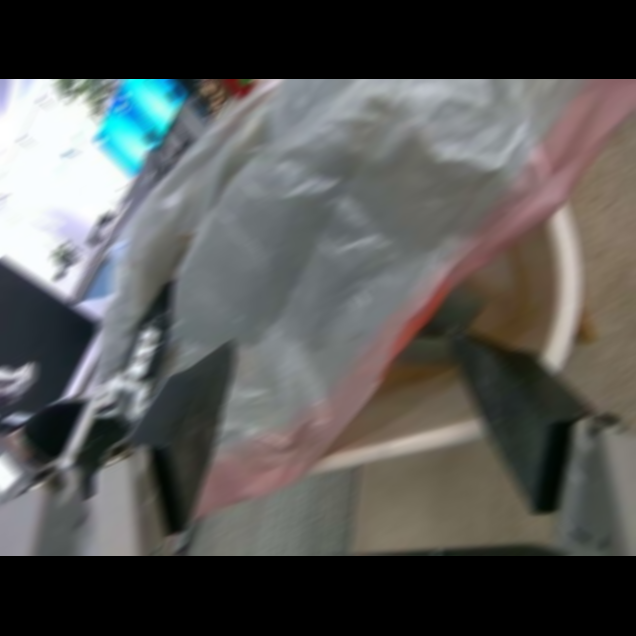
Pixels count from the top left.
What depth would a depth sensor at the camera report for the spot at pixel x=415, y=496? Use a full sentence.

The camera sees the spot at pixel x=415, y=496 at a depth of 0.589 m.

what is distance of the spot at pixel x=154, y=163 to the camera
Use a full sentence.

Measured from the camera, the spot at pixel x=154, y=163 is 5.604 m away.

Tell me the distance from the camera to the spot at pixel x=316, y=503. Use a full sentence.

The depth of the spot at pixel x=316, y=503 is 0.750 m.

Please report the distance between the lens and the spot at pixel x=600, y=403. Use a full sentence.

The estimated depth of the spot at pixel x=600, y=403 from the camera is 0.448 m.

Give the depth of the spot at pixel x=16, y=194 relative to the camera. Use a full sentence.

The spot at pixel x=16, y=194 appears at a camera distance of 4.758 m.

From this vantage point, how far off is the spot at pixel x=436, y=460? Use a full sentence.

The camera sees the spot at pixel x=436, y=460 at a depth of 0.578 m.

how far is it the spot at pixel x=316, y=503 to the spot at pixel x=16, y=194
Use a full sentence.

The spot at pixel x=316, y=503 and the spot at pixel x=16, y=194 are 6.238 m apart.

